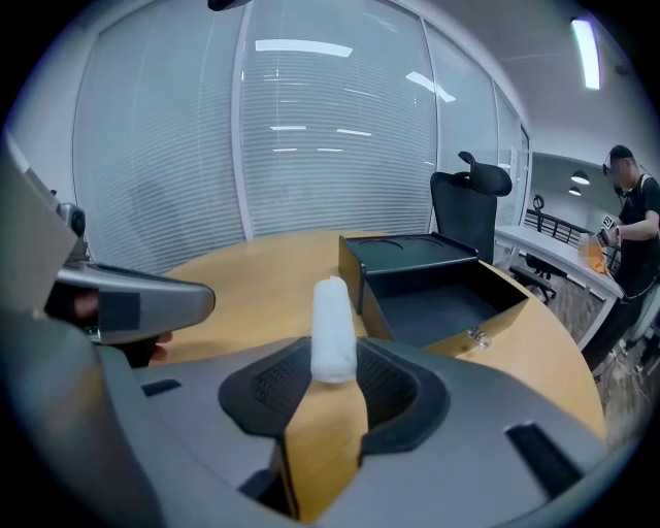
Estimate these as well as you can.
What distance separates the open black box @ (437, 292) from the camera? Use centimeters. 23.9
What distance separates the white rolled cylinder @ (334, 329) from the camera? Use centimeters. 11.2
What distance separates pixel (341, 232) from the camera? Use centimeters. 62.5
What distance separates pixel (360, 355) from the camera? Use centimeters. 9.7
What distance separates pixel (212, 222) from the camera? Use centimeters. 54.9
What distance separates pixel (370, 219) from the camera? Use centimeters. 78.6
